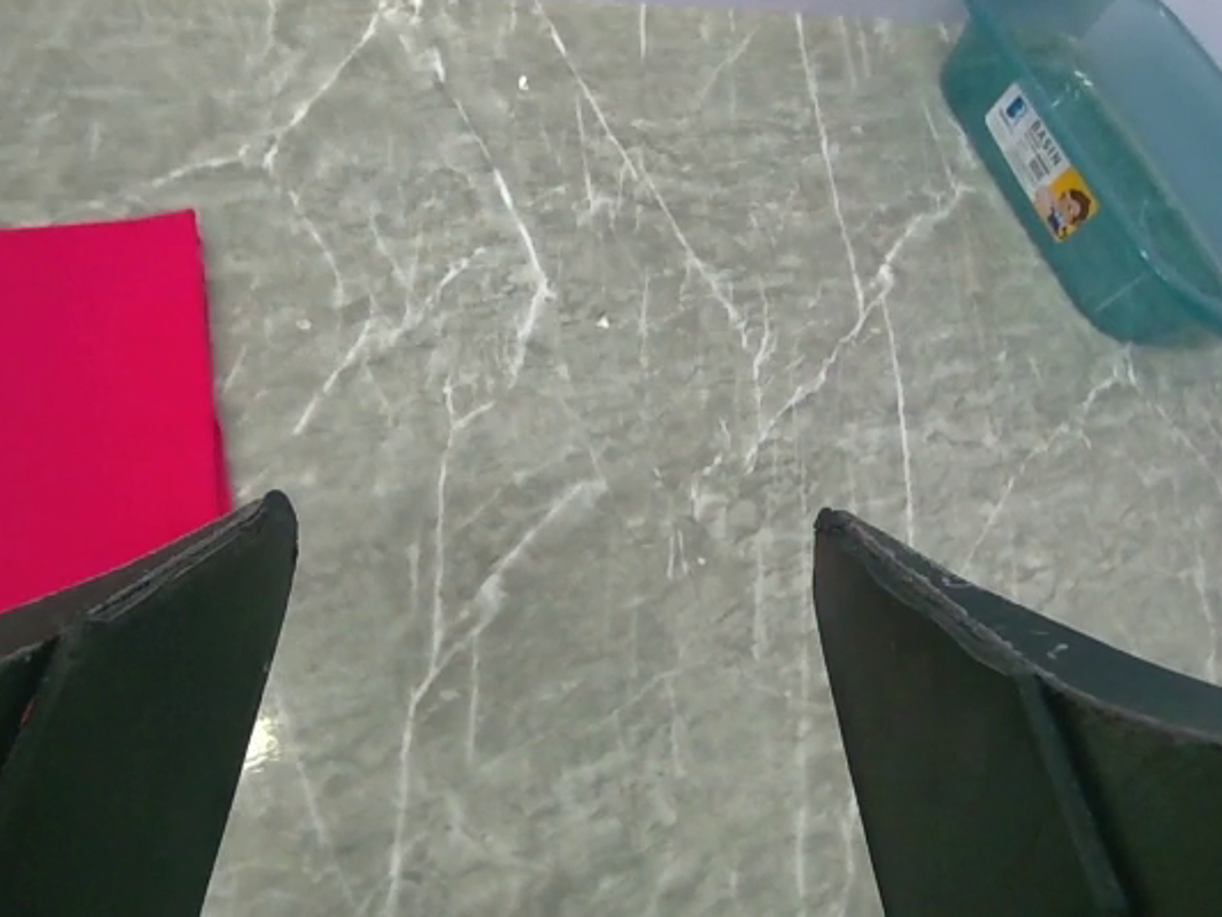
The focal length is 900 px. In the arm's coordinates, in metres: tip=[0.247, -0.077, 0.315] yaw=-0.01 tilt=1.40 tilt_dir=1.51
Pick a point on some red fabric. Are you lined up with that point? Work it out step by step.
Red fabric: pixel (42, 444)
Going straight down, the gripper lands at: (378, 774)
Offset right in the picture ~ -0.175 m
Offset up in the picture ~ 0.137 m
Picture right, in the arm's axes = (cos(yaw), sin(yaw)) = (cos(-0.01), sin(-0.01)) = (1.000, -0.010)
Picture up, in the arm's axes = (-sin(yaw), cos(yaw)) = (0.010, 1.000)
Move = offset right * picture right + offset up * picture up = -0.175 * (1.000, -0.010) + 0.137 * (0.010, 1.000) = (-0.174, 0.139) m
Goal = tip + move = (0.247, -0.077) + (-0.174, 0.139) = (0.073, 0.062) m
Distance to move = sqrt((-0.174)**2 + 0.139**2) = 0.223 m
Lined up (within 0.02 m)? 0.223 >= 0.02, so no
